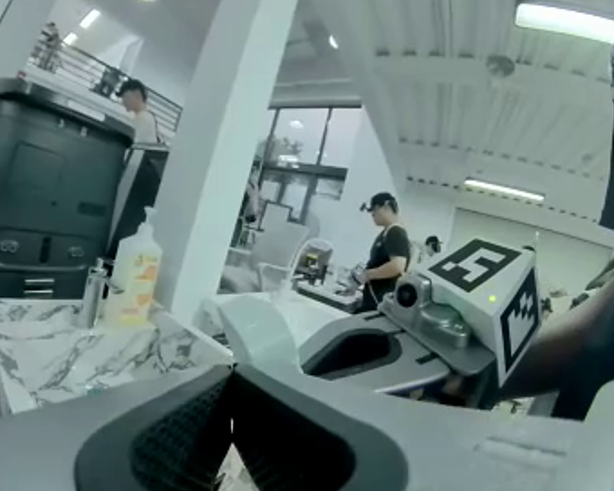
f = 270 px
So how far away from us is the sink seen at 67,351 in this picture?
About 41.6 cm
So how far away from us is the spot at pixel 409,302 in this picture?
About 21.1 cm
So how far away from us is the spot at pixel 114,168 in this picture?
About 77.4 cm
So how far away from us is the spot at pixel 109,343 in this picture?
About 51.0 cm
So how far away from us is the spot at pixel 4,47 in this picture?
About 68.2 cm
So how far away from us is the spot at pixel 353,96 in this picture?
About 514.7 cm
